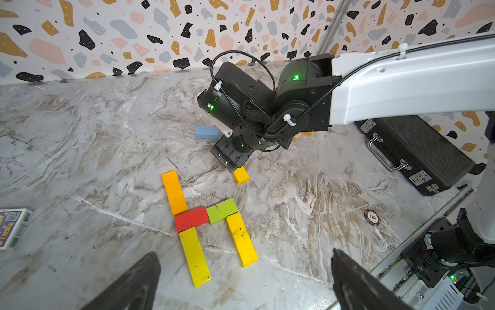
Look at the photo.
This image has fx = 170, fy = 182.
Q: Would the green block at 225,208 remain out ahead of the end effector after it moves 40 centimetres forward? Reply YES or NO.
A: NO.
Q: How far ahead of the fingertips is the yellow block at 245,247, measured along the gripper's pointing direction? Use centimetres. Just the number.
A: 16.0
Q: Figure out the distance from the fingertips to the red block at 195,217. Use centimetres. Just the number.
A: 26.4
Q: left or right of the gripper, the green block at 225,208?
A: left
